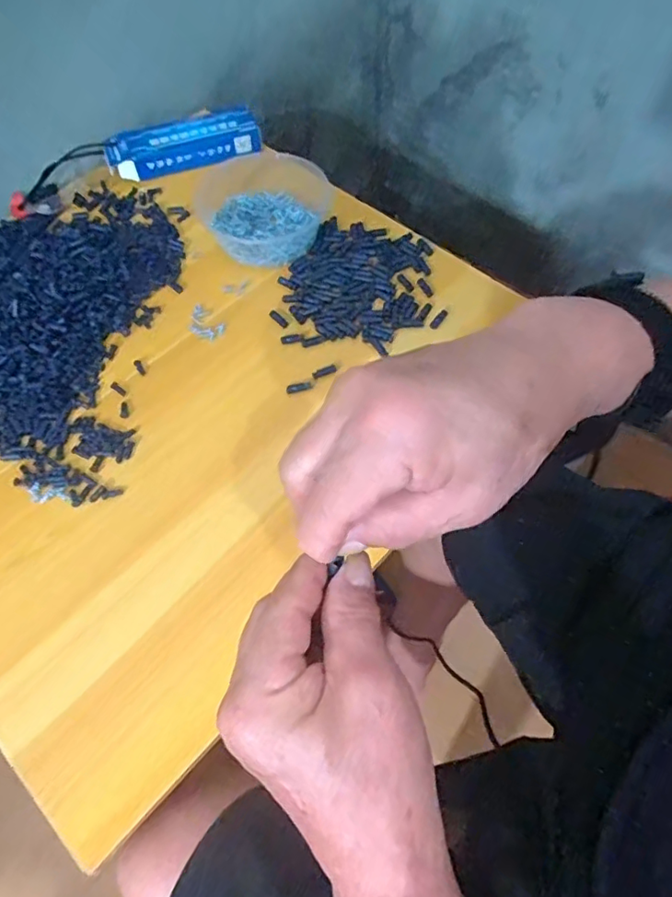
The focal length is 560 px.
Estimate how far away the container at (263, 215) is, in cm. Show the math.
Opposite edges: (194, 206), (331, 206)
Physical size ≈ 15.1 cm
Size in pixels = 331 − 194 = 137 px
Distance = focal length × physical size / size in pixels = 560 × 15.1 / 137 = 61.7 cm
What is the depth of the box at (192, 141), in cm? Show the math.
Opposite edges: (106, 163), (260, 129)
Physical size ≈ 18.9 cm
Size in pixels = √((260 − 106)² + (163 − 129)²) = 158 px
Distance = focal length × physical size / size in pixels = 560 × 18.9 / 158 = 67.0 cm
